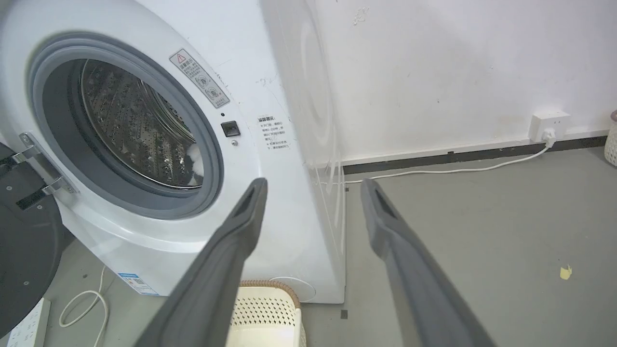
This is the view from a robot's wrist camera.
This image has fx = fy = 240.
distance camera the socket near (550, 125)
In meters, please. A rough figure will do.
about 0.72 meters
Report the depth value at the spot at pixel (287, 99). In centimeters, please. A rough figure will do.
about 28 centimeters
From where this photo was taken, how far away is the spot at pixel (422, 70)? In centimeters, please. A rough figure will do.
about 71 centimeters
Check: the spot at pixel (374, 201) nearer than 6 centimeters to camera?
no
